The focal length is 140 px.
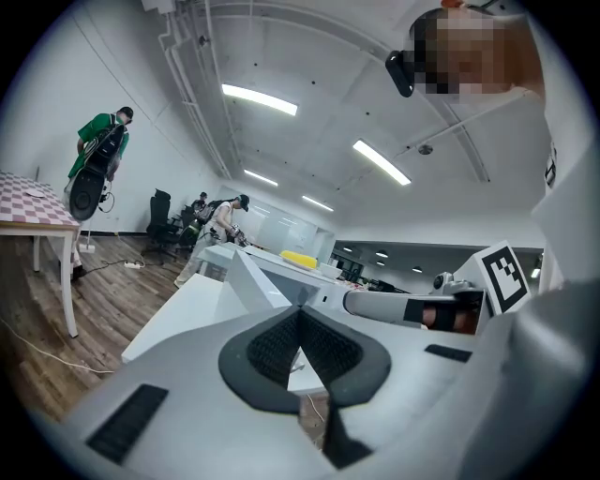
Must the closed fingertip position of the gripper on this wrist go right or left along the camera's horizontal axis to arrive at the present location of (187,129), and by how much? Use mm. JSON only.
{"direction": "left", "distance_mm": 2589}

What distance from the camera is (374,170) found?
10.717ft

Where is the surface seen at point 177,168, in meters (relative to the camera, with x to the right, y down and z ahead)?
(-2.958, -1.691, 2.608)

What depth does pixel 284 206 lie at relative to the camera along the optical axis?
222.32 inches

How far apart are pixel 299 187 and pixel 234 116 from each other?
11.571ft

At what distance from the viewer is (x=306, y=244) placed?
566.0 centimetres

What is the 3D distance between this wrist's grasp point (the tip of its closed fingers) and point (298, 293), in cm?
42.2

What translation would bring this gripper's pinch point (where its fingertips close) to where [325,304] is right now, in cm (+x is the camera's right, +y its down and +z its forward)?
(8.8, 19.0, 37.5)

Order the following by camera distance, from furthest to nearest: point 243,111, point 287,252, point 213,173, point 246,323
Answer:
point 213,173 > point 243,111 > point 287,252 > point 246,323

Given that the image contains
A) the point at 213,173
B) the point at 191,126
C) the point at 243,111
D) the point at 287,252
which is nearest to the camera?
the point at 287,252

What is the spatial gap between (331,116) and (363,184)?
2.339 meters

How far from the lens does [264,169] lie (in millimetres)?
5145

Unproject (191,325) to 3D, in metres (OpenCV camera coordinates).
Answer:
(-0.309, 0.254, 0.310)

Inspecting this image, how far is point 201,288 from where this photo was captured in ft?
1.785

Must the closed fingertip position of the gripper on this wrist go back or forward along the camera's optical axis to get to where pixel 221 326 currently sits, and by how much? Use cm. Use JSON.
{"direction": "back", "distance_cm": 3.8}

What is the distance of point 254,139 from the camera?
3.823m

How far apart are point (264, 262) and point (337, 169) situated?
434.7cm

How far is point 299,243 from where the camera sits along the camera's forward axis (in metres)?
5.621

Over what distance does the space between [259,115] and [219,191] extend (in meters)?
3.422

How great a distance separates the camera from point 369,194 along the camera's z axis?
4.392 metres

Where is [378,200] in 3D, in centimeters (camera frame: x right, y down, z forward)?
(256.2, -122.4, 418.6)

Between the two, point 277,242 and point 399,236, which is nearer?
point 399,236

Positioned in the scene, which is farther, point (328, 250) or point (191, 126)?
point (328, 250)

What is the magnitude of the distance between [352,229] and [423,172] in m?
3.020

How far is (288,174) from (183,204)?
3.748 meters

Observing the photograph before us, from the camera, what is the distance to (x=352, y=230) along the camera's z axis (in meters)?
5.086

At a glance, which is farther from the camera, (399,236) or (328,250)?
(328,250)
